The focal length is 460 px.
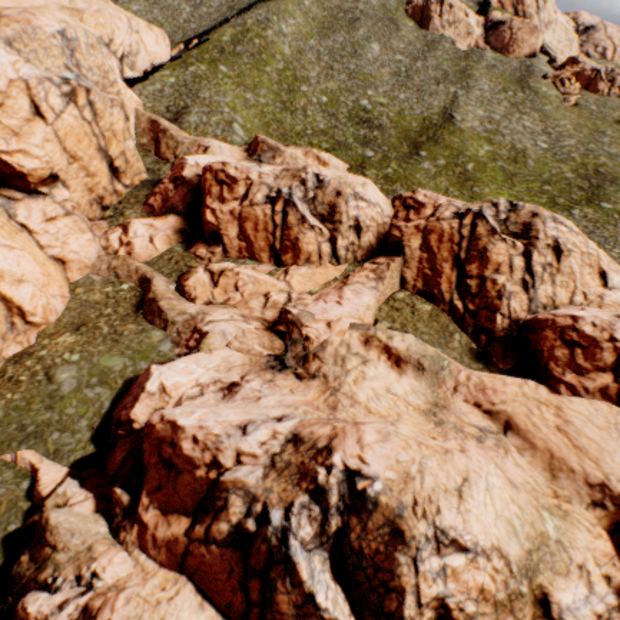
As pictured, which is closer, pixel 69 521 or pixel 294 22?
pixel 69 521

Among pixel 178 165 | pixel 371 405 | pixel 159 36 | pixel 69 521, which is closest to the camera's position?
pixel 69 521

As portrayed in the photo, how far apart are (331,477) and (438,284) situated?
2181cm

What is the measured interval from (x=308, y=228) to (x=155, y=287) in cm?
1318

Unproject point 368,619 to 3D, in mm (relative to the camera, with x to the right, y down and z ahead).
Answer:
(2138, 11106, 17411)

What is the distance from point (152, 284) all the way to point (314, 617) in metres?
25.5

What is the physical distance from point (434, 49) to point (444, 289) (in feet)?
193

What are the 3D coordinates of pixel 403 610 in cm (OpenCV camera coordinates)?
(333, 1062, 1709)

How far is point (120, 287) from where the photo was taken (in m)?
36.3

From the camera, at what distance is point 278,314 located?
33.9 m

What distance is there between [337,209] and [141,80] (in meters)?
36.8

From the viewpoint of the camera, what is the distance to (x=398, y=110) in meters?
62.3

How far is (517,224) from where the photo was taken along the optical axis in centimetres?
3665

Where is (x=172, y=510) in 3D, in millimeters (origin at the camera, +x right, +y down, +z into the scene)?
(-6046, 8745, 20992)

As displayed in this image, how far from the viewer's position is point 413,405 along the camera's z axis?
26524 mm

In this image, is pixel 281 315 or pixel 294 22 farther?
pixel 294 22

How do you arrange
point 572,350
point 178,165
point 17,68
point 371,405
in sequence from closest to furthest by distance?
1. point 371,405
2. point 572,350
3. point 17,68
4. point 178,165

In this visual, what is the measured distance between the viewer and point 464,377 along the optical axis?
30.3 m

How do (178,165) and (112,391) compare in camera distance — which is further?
(178,165)

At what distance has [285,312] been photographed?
1248 inches

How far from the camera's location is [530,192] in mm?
50853

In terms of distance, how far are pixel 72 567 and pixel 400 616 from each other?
1319cm

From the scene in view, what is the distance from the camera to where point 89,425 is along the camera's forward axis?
26796 mm
